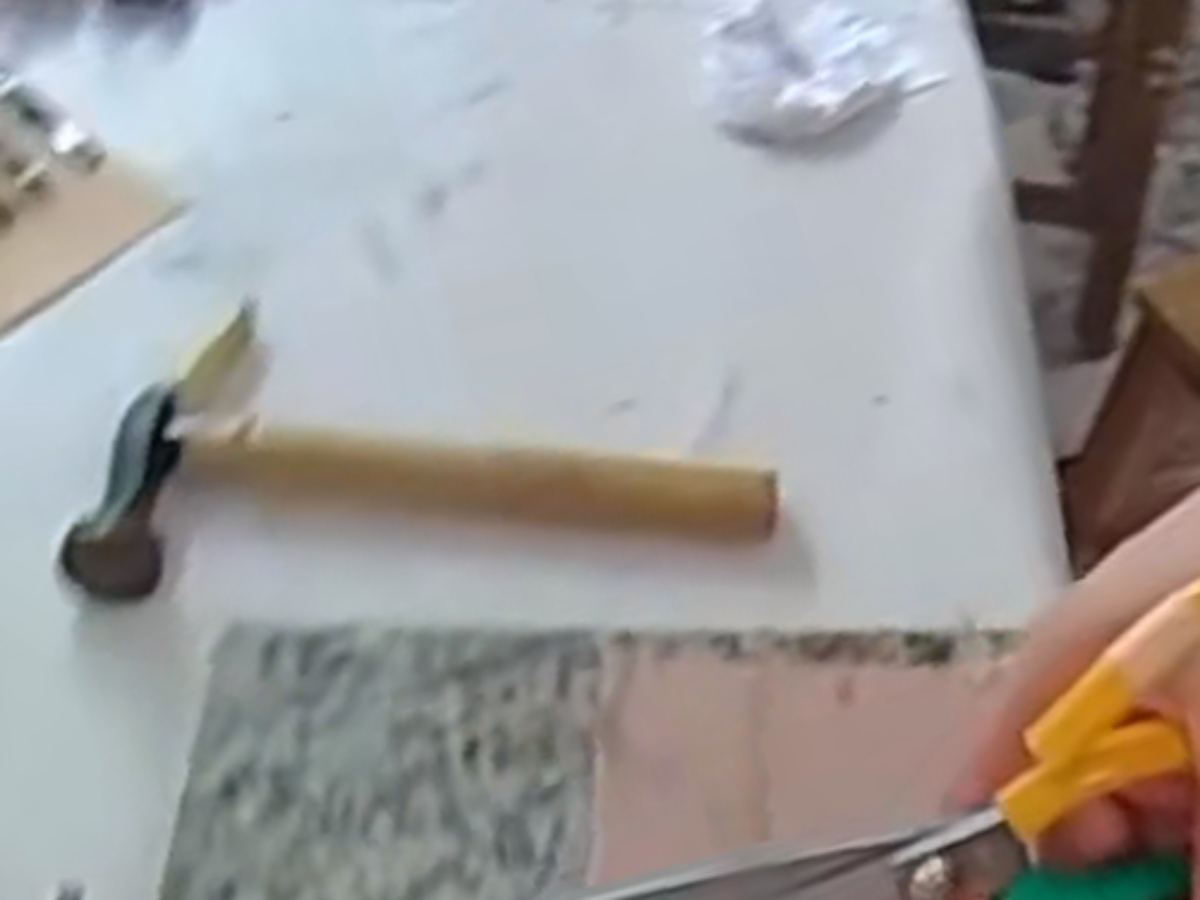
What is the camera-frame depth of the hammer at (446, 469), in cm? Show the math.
Opposite edges: (61, 545), (777, 478)
Real size across the view ≈ 27.3 cm
Size in pixels = √((777 − 61)² + (545 − 478)²) = 719 px
Focal length ≈ 1860 px
Distance = focal length × real size ÷ size in pixels = 1860 × 27.3 ÷ 719 = 70.6 cm
